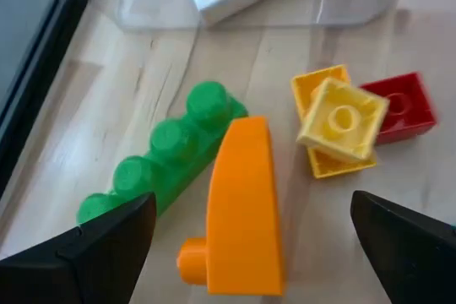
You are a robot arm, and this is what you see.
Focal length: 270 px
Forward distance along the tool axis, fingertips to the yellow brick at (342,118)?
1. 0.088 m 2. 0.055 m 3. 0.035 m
3. 0.035 m
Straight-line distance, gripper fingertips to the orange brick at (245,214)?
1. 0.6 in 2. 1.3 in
2. 1.3 in
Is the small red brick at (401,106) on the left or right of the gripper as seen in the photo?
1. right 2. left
1. right
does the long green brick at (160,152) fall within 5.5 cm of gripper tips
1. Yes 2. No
2. No
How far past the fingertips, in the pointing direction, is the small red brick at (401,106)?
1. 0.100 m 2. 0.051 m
2. 0.051 m
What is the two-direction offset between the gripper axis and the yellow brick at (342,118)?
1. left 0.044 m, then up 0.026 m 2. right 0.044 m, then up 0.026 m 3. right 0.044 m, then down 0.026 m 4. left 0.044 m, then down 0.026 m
2. right 0.044 m, then up 0.026 m
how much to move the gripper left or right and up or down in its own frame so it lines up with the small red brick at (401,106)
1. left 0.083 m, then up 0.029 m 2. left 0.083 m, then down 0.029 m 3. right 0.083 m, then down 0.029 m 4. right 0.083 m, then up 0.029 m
4. right 0.083 m, then up 0.029 m
